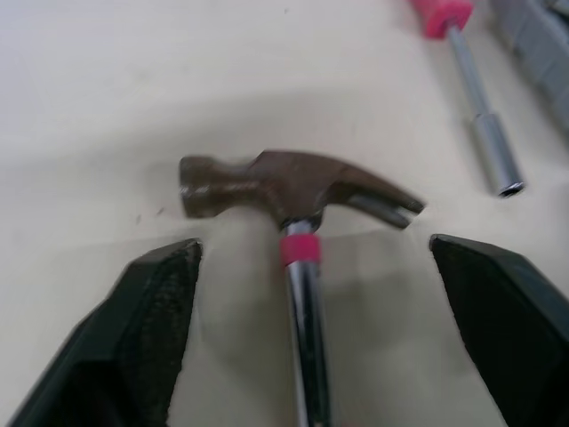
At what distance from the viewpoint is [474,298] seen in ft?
0.258

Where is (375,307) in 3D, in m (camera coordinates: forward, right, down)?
(0.103, 0.026, 0.026)

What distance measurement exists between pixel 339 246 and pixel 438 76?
0.297ft

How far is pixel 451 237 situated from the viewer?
9.6 cm

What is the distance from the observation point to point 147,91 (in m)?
0.137

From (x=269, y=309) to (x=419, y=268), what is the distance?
4.8 cm

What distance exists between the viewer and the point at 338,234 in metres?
0.114

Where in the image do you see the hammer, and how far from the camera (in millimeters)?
(293, 188), 97 millimeters

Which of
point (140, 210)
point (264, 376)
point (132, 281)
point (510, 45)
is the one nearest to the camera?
point (132, 281)

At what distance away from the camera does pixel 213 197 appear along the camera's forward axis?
0.335 ft

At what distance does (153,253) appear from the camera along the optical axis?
8.5 cm

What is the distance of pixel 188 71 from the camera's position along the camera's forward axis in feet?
0.470

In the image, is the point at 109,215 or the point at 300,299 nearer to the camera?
the point at 300,299

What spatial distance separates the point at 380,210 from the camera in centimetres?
10.4

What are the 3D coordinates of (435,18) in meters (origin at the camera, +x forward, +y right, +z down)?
(0.153, 0.065, -0.089)

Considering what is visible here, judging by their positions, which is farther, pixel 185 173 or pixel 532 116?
pixel 532 116

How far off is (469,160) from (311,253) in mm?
77
